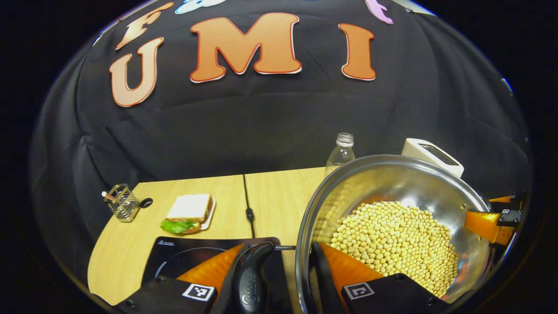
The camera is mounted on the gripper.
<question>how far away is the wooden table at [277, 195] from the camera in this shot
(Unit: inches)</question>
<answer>18.5</answer>
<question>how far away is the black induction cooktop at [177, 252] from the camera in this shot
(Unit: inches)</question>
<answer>9.4</answer>
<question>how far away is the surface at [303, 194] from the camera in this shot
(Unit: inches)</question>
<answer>18.4</answer>
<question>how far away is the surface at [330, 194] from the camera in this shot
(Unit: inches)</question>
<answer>6.3</answer>
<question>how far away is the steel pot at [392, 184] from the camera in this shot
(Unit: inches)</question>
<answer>8.2</answer>
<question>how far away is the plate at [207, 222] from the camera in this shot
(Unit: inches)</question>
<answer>14.1</answer>
